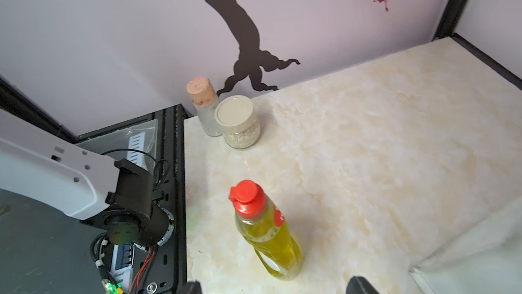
So to get the cream-lidded jar @ (237, 120) to the red cap @ (248, 199), are we moving it closer to the camera or farther from the camera?
=> Closer.
So in this frame, is the red cap @ (248, 199) off to the left or the right of the gripper?
=> Left.
Which horizontal side of the cream-lidded jar @ (237, 120) does the robot's hand occupy in the photo?
=> Right.
Should the red cap @ (248, 199) go down or up in the frame in order to reach the cream-lidded jar @ (237, 120)?
=> Up.
